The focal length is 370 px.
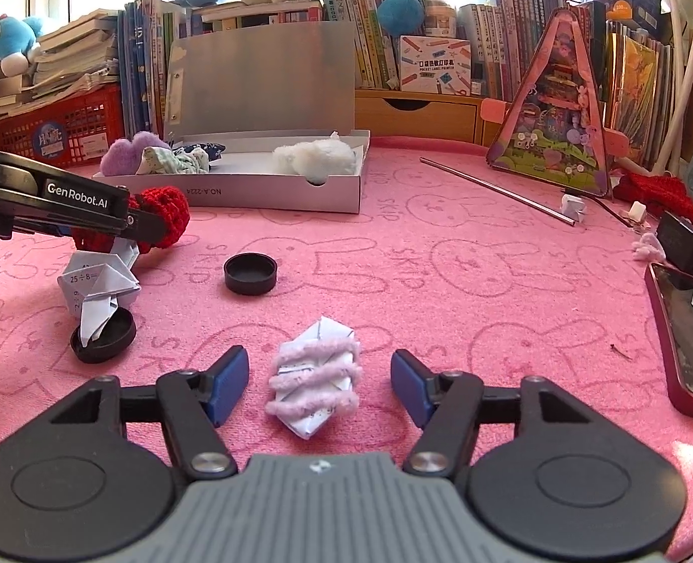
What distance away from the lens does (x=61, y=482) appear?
4.1 centimetres

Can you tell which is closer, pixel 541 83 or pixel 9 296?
pixel 9 296

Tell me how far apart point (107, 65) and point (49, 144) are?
223 millimetres

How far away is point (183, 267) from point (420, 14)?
1.741 ft

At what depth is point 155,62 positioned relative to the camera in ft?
1.63

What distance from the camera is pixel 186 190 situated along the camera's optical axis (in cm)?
32.8

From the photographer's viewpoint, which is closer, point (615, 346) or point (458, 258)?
point (615, 346)

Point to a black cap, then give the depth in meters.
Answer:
(104, 334), 0.167 meters

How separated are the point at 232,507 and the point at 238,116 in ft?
1.93

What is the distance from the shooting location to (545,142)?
42.9cm

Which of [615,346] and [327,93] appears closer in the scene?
[615,346]

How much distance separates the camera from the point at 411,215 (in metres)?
0.33

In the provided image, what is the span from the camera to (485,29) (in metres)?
0.48

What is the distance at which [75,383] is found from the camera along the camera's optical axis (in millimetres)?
148

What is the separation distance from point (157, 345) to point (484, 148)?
54.8cm

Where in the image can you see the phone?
(692, 336)

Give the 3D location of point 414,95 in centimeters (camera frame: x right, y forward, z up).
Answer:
(11.1, 53.7, 29.3)

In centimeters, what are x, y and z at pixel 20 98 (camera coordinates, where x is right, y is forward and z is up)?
(-63.1, 45.3, 35.2)

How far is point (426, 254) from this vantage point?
26.8 centimetres
